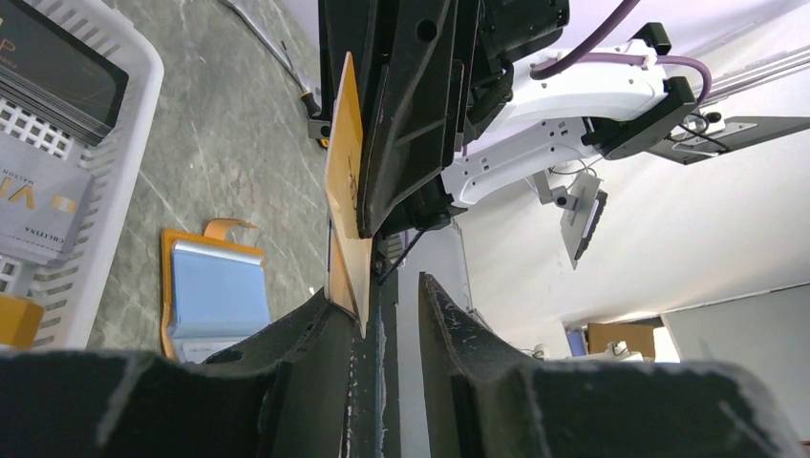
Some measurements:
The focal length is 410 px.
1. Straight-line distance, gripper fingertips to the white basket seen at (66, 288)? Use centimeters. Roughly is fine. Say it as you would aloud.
Nineteen centimetres
